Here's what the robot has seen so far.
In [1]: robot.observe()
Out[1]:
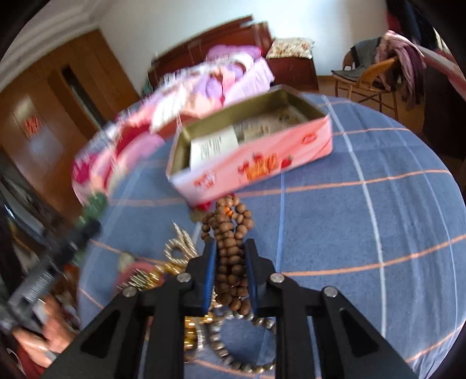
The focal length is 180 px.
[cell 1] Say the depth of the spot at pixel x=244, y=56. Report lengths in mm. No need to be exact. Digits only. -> 1309
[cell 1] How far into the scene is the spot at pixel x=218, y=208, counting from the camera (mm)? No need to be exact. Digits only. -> 138
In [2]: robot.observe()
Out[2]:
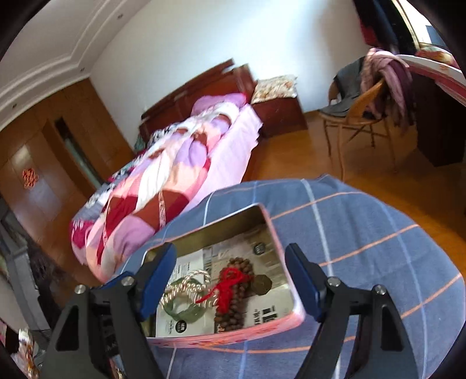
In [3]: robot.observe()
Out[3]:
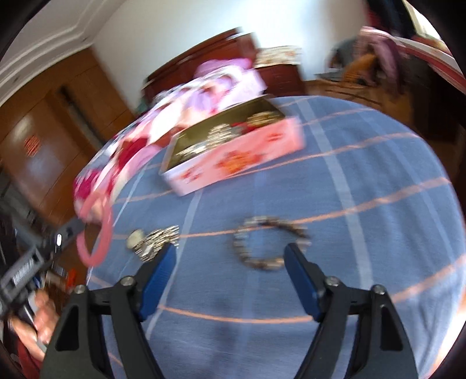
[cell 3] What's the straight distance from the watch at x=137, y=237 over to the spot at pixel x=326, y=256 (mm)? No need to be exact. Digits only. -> 242
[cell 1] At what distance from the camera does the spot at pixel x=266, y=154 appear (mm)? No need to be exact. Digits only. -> 176
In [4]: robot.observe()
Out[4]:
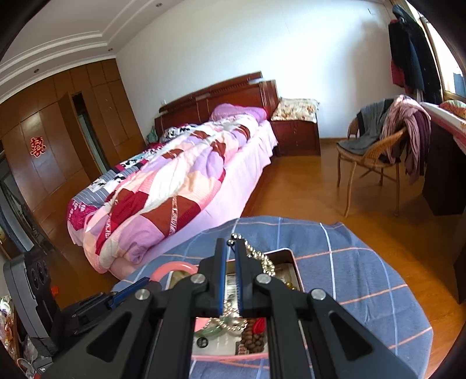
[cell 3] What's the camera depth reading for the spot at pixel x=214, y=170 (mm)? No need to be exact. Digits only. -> 246
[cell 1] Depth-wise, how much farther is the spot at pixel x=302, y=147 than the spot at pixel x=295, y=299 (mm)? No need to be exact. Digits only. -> 113
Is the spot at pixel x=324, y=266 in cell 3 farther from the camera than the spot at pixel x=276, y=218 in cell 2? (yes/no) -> no
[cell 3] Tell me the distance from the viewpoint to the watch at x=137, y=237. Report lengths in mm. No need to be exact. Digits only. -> 237
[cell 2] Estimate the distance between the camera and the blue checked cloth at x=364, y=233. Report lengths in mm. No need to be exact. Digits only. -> 156
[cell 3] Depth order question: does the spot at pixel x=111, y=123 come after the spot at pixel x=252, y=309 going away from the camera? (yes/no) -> yes
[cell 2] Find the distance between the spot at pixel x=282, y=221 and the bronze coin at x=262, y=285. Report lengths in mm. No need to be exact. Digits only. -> 93
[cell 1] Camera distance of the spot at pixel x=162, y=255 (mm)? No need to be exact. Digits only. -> 190
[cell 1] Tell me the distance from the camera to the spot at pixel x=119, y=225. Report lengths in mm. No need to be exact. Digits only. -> 251
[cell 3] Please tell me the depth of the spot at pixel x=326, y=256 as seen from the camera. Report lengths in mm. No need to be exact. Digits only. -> 123
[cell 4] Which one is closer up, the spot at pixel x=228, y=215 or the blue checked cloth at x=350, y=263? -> blue checked cloth at x=350, y=263
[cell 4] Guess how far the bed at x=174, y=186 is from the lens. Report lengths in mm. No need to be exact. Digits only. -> 834
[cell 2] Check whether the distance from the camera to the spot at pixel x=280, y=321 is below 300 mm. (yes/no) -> yes
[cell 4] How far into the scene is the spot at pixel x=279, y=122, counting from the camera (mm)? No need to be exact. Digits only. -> 1802
